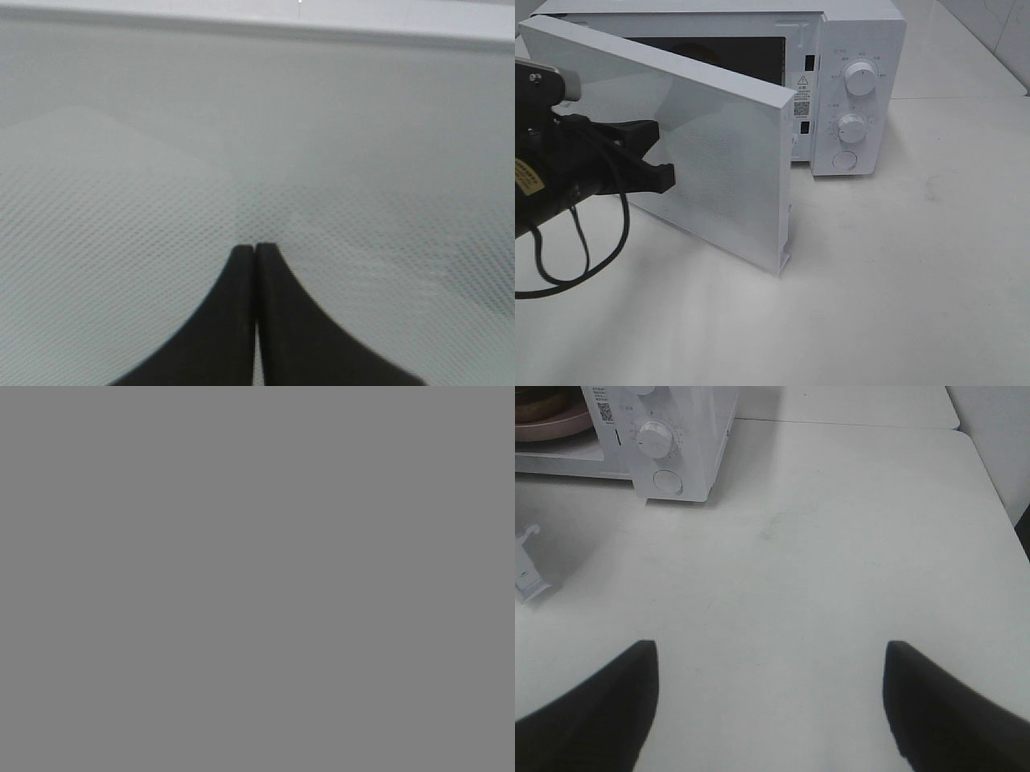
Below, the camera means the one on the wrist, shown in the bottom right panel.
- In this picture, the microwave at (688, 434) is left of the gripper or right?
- left
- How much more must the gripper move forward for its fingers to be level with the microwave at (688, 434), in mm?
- ~375 mm
